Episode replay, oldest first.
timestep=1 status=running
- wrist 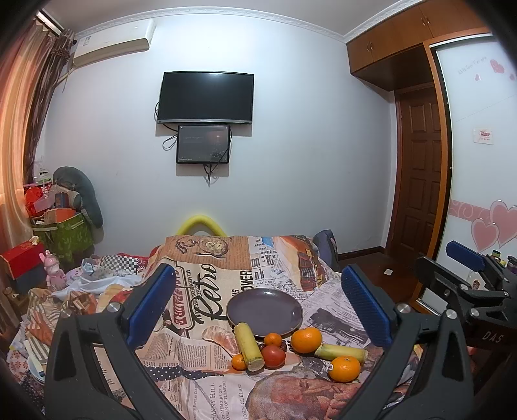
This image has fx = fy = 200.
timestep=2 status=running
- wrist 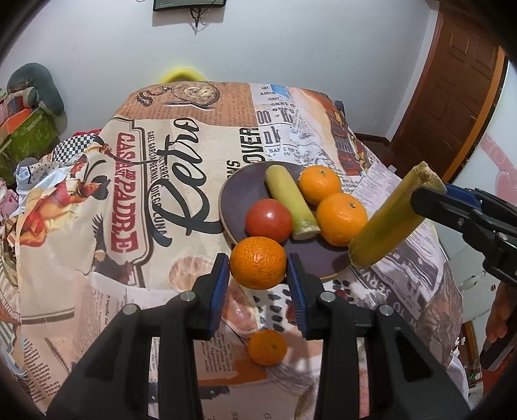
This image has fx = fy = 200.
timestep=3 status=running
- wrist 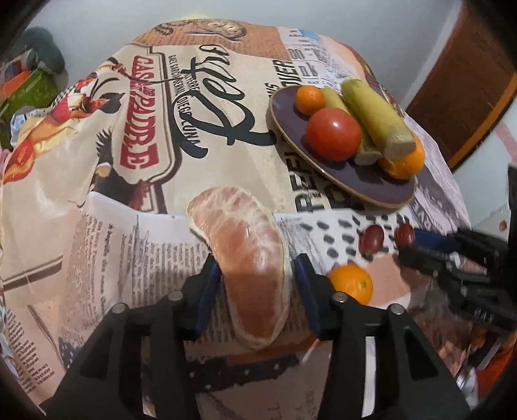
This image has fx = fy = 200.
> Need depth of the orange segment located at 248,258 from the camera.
It's 0.11m away.
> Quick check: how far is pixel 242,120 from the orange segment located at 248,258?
Around 0.14m.
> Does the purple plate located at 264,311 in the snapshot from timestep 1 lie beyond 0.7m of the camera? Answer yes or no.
No
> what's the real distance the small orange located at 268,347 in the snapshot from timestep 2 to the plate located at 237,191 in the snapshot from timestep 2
Around 0.19m.
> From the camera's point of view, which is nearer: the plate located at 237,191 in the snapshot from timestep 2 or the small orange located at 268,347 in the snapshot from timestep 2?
It's the small orange.
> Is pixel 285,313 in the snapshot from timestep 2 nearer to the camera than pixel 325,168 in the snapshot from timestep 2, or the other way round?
The closer one is pixel 285,313 in the snapshot from timestep 2.
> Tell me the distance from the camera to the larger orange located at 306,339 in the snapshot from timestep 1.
Roughly 0.33m.
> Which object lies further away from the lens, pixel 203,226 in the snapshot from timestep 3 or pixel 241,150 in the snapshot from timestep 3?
Pixel 241,150 in the snapshot from timestep 3 is farther.
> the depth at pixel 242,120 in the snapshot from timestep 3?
Roughly 0.19m.
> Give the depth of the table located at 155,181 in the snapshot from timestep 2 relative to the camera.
0.26m.
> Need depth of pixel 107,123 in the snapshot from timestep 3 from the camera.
Looks like 0.14m.
